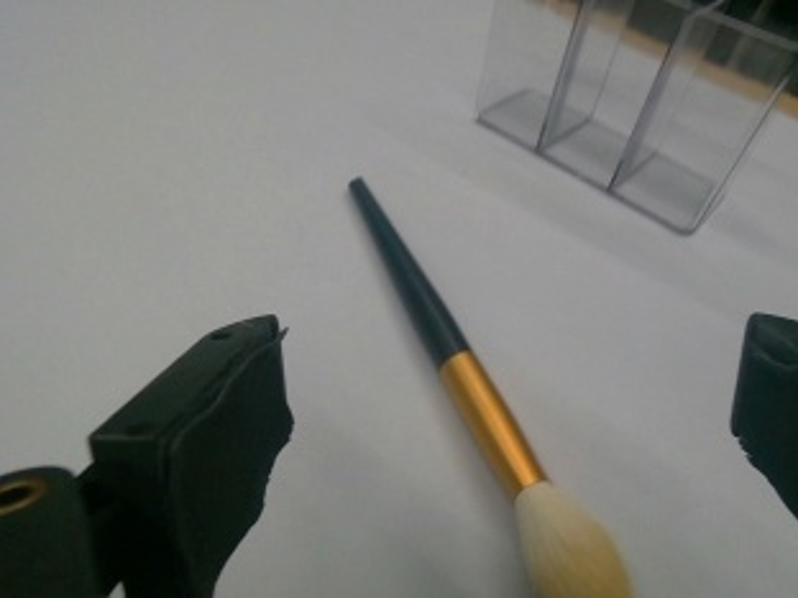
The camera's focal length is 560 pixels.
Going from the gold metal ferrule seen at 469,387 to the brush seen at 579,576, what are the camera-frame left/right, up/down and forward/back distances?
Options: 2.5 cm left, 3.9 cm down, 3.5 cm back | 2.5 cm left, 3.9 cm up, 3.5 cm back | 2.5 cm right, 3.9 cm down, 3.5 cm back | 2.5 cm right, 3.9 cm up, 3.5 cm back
2.5 cm right, 3.9 cm down, 3.5 cm back
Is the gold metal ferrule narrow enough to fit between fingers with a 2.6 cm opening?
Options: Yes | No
Yes
